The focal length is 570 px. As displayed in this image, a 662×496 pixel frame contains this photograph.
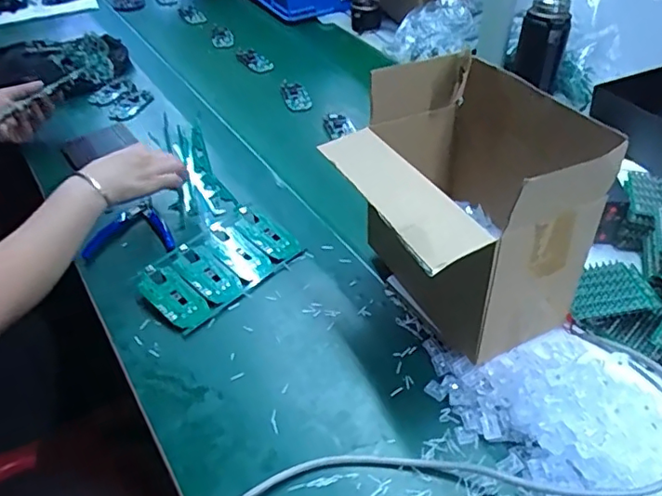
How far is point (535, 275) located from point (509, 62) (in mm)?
596

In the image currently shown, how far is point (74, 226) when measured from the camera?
2.144ft

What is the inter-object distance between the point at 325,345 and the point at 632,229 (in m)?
0.41

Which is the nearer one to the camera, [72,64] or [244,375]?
[244,375]

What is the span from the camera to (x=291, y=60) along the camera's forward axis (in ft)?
3.87

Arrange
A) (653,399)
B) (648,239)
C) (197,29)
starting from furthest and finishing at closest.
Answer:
(197,29)
(648,239)
(653,399)

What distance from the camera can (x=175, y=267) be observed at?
67.9cm

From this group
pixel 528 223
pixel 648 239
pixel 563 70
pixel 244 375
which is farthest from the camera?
pixel 563 70

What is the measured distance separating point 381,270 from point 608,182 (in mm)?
299

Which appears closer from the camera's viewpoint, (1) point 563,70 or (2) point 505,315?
(2) point 505,315

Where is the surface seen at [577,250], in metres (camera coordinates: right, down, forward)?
(0.233, 0.002, 0.521)

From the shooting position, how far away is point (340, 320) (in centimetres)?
64.0

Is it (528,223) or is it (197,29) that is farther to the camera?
(197,29)

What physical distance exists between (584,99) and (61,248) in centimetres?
85.1

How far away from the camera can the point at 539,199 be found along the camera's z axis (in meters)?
0.44

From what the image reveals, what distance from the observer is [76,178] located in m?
0.65

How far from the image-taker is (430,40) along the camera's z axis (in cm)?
108.2

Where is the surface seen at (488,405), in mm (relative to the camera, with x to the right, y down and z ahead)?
(151, 151, 535)

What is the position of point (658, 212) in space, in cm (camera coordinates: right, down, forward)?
(37.9, -4.1, 63.2)

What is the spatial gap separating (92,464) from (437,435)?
0.73 m

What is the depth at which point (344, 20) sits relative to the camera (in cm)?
133.6

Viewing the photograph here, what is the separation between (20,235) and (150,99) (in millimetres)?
420

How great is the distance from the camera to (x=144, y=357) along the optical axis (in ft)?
2.00
